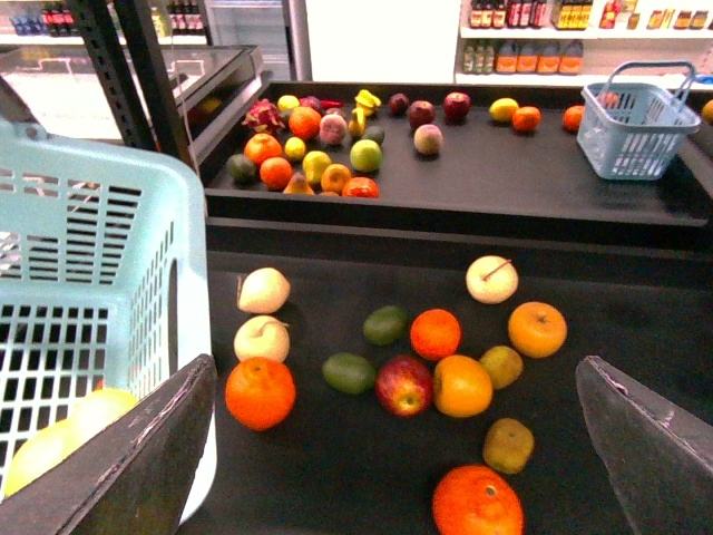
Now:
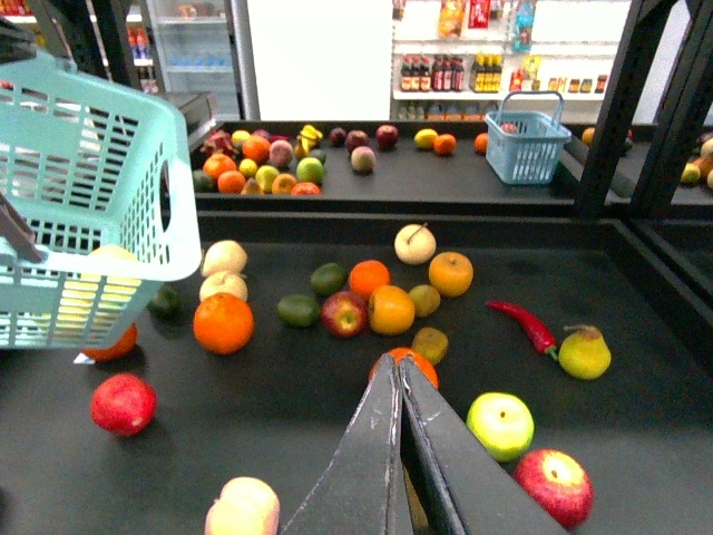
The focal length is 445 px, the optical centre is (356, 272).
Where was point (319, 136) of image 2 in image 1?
[376, 103]
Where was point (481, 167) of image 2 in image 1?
[570, 151]
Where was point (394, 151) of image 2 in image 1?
[465, 124]
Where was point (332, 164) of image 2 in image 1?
[391, 141]
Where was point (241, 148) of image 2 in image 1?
[287, 121]
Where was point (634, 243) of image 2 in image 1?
out of view
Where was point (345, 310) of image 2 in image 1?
[406, 390]
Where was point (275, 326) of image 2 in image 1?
[322, 387]
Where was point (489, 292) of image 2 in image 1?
[585, 350]
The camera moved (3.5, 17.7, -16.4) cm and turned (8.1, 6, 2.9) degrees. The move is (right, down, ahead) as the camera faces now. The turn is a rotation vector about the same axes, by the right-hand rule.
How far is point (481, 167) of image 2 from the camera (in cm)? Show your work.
In image 1: (570, 151)
Lens distortion: small
Without the rotation = (570, 151) rotated by (-8.1, -6, -2.9) degrees = (506, 211)
Parallax in y = 211 - 167 = 44 px
Pixels from centre = 211 - 272 = -61 px
Depth = (focal length * move down - pixels from centre * move ahead) / parallax = (445 * 17.7 - (-61) * (-16.4)) / 44 = (7876.5 - 1000.4) / 44 = 6876.1 / 44 = 156.3 cm
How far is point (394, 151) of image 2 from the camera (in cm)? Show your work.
In image 1: (465, 124)
Lens distortion: small
Without the rotation = (465, 124) rotated by (-8.1, -6, -2.9) degrees = (408, 189)
Parallax in y = 189 - 151 = 38 px
Pixels from centre = 189 - 272 = -83 px
Depth = (focal length * move down - pixels from centre * move ahead) / parallax = (445 * 17.7 - (-83) * (-16.4)) / 38 = (7876.5 - 1361.2) / 38 = 6515.3 / 38 = 171.5 cm
